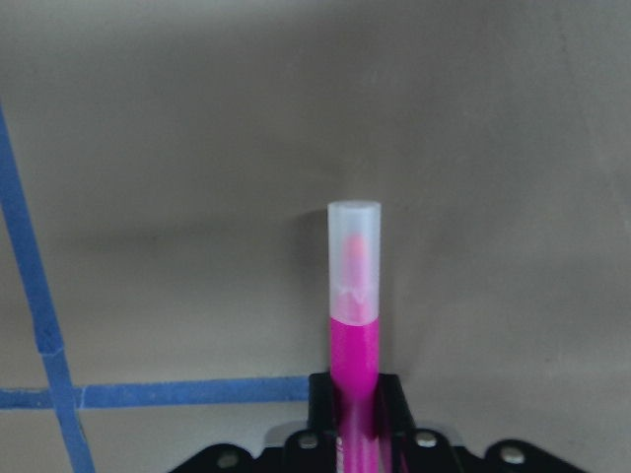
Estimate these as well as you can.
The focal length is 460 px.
**Question:** How far back from the lens is the pen near (352,297)? Measure in inches. Just the number.
**Answer:** 5.5

**Question:** In the wrist view, how should the gripper be shifted to sit in line with the pen near (352,297)? Measure in inches.
**Answer:** left: 0.1, up: 1.6

